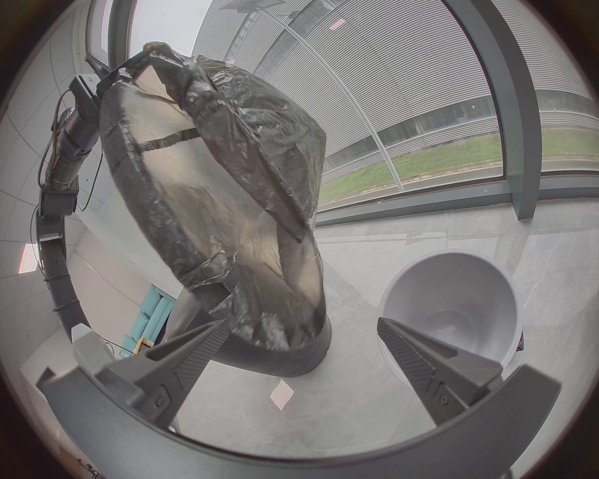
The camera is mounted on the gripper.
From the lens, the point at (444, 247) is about 41 centimetres away.
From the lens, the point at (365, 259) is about 63 centimetres away.
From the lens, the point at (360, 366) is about 38 centimetres away.
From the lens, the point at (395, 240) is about 58 centimetres away.
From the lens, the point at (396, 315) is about 26 centimetres away.
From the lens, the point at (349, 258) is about 69 centimetres away.
